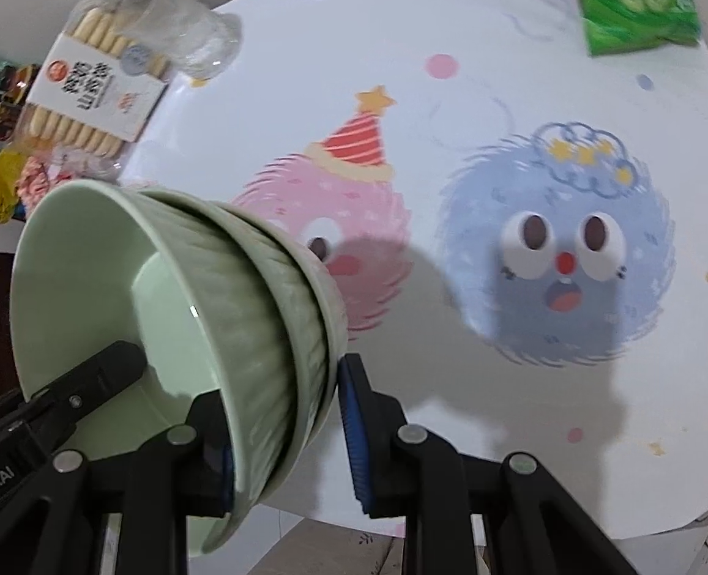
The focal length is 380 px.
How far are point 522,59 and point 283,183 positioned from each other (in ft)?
0.74

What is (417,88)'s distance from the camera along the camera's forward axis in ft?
0.86

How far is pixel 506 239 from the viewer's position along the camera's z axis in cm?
24.3

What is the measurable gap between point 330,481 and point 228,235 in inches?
10.24

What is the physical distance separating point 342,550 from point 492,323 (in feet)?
1.31

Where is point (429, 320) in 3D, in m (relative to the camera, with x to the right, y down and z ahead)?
(0.053, 0.023, 0.262)

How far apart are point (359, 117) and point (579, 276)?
0.20 m

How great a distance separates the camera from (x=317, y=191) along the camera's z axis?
0.29 meters

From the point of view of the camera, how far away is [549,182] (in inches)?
9.07

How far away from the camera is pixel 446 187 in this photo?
257mm

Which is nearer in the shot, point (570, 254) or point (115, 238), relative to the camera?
point (115, 238)

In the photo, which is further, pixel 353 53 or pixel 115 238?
pixel 353 53

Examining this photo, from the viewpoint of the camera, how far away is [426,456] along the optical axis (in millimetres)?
74

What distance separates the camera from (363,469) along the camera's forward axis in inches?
2.97

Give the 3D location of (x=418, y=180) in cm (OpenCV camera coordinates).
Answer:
(4.9, -7.6, 26.4)

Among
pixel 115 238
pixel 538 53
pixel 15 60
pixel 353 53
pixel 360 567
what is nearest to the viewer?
pixel 115 238

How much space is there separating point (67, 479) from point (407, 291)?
23.9cm

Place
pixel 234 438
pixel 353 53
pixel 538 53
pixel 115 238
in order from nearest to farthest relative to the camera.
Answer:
pixel 234 438, pixel 115 238, pixel 538 53, pixel 353 53

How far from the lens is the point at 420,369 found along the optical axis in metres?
0.26

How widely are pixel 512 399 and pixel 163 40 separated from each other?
16.63 inches

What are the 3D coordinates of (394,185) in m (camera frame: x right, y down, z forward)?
(0.031, -0.075, 0.271)

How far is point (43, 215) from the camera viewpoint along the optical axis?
9.2 cm

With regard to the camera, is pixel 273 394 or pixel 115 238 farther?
pixel 115 238
